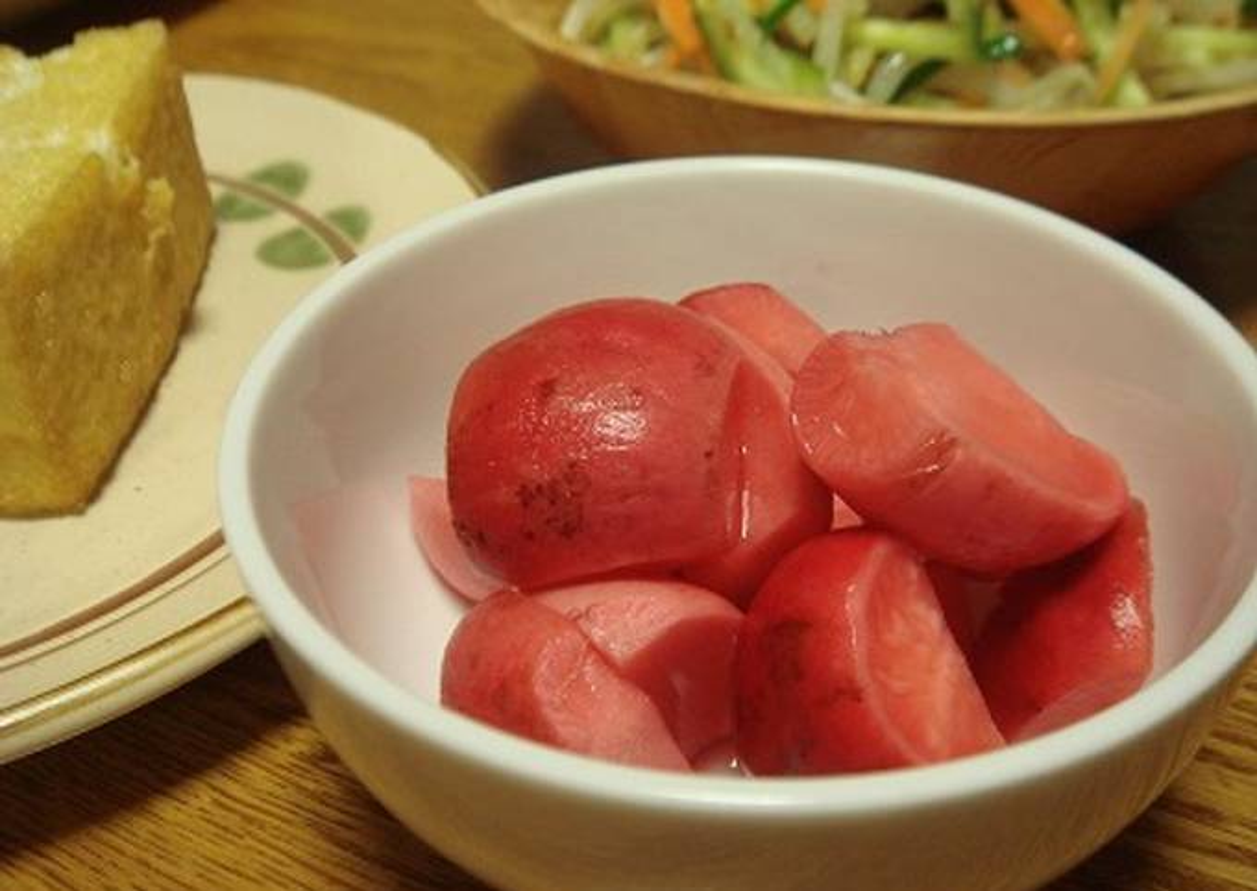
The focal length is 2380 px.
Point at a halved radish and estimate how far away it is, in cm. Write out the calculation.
Pixel: (949, 450)
Edges: (801, 372), (1104, 531)
Span in the image = sqrt((1104 - 801)**2 + (531 - 372)**2) = 342 px
Actual span ~ 3.8 cm
Depth = focal length * actual span / span in the image = 2380 * 3.8 / 342 = 26.4 cm
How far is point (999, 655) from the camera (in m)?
0.272
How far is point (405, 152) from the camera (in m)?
0.387
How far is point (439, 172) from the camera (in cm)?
38.1
